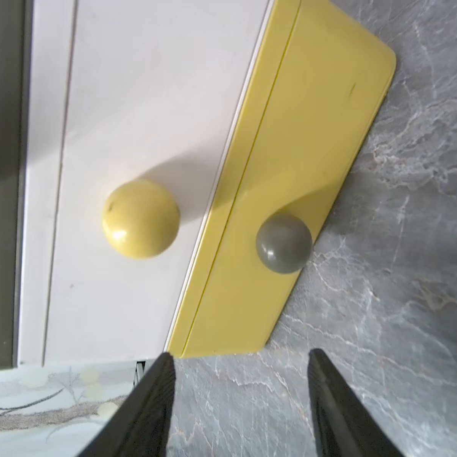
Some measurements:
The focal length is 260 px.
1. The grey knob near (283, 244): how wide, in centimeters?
2.7
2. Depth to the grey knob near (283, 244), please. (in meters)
0.122
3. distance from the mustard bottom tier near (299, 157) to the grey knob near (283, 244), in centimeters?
4.0
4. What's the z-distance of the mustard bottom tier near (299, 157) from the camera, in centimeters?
12.5
